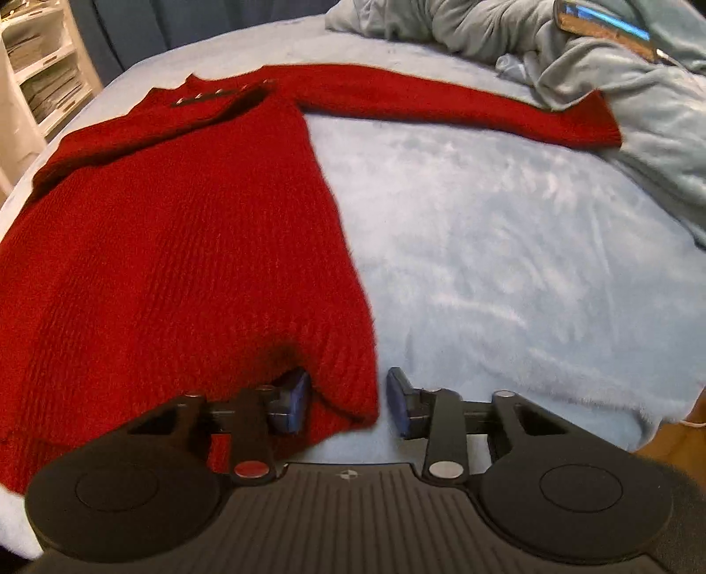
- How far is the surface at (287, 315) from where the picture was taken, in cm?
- 16.5 cm.
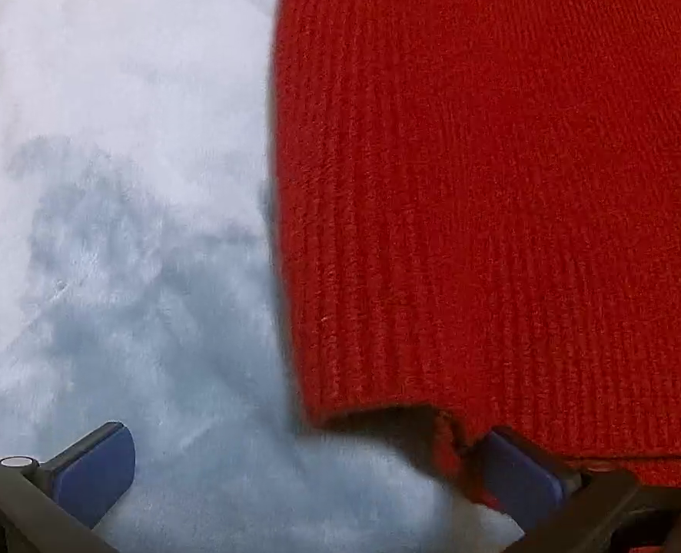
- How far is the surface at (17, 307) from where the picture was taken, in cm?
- 16.7 cm.
